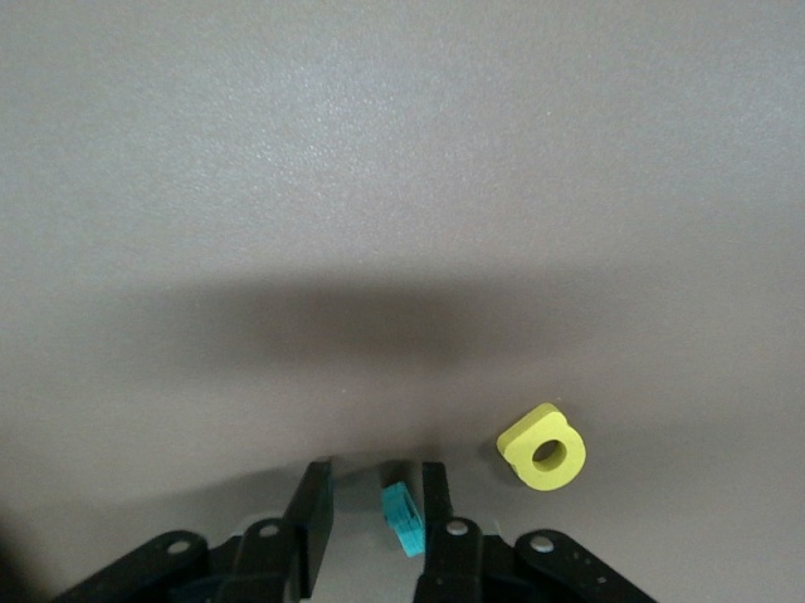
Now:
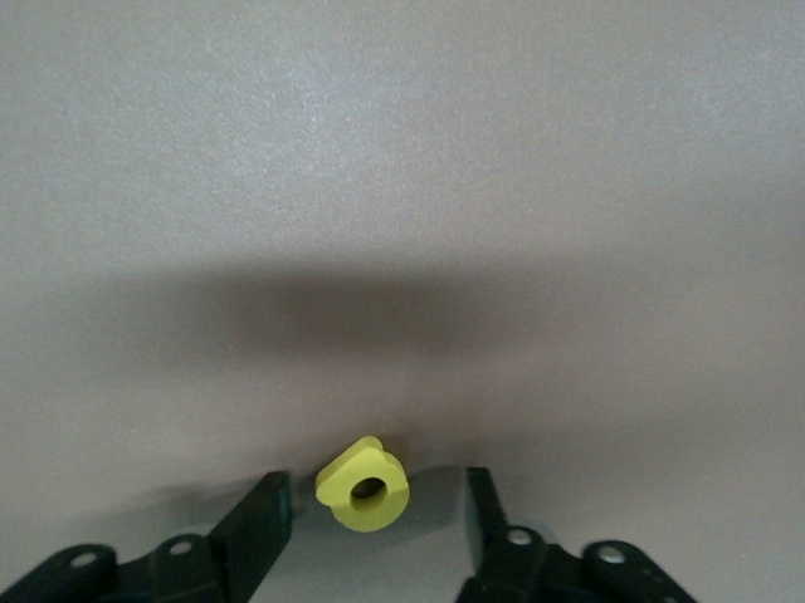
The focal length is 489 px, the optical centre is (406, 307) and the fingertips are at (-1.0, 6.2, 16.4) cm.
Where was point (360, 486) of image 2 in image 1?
[541, 448]
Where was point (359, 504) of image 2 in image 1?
[537, 465]
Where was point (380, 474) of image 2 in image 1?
[560, 437]
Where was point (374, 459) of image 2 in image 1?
[557, 423]
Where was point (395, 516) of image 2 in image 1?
[571, 478]
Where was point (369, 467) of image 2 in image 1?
[552, 430]
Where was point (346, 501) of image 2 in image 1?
[529, 461]
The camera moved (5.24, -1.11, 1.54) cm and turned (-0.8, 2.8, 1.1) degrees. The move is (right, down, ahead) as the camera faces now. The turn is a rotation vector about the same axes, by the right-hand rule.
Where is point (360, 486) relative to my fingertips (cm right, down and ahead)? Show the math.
Match in image 1: (541, 448)
Lens distortion: small
Without the rotation = (541, 448) rotated by (0.8, -2.8, -1.1) degrees = (518, 437)
Shift in x = 518 - 360 = 158 px
Pixels from centre = 518 - 406 = 112 px
Depth = (focal length · move right - pixels from centre · move ahead) / shift = (489 · 5.24 - 112 · 1.54) / 158 = (2562.36 - 172.48) / 158 = 2389.88 / 158 = 15.1 cm
Right of the camera = (x - centre x) · depth / focal length = (360 - 406) · 15.1 / 489 = -1.4 cm
Down from the camera = (y - centre y) · depth / focal length = (486 - 307) · 15.1 / 489 = 5.5 cm
Offset = (right, down, depth) - fingertips = (-1.4, 5.5, 15.1) - (-1.0, 6.2, 16.4) = (-0.4, -0.7, -1.3) cm
If I closed now, would that point be between the fingertips? yes
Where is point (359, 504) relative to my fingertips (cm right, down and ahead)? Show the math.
Match in image 1: (537, 465)
Lens distortion: small
Without the rotation = (537, 465) rotated by (0.8, -2.8, -1.1) degrees = (514, 453)
Shift in x = 514 - 359 = 155 px
Pixels from centre = 514 - 406 = 108 px
Depth = (focal length · move right - pixels from centre · move ahead) / shift = (489 · 5.24 - 108 · 1.54) / 155 = (2562.36 - 166.32) / 155 = 2396.04 / 155 = 15.5 cm
Right of the camera = (x - centre x) · depth / focal length = (359 - 406) · 15.5 / 489 = -1.5 cm
Down from the camera = (y - centre y) · depth / focal length = (504 - 307) · 15.5 / 489 = 6.2 cm
Offset = (right, down, depth) - fingertips = (-1.5, 6.2, 15.5) - (-1.0, 6.2, 16.4) = (-0.5, 0.0, -0.9) cm
If I closed now, would that point be between the fingertips? yes
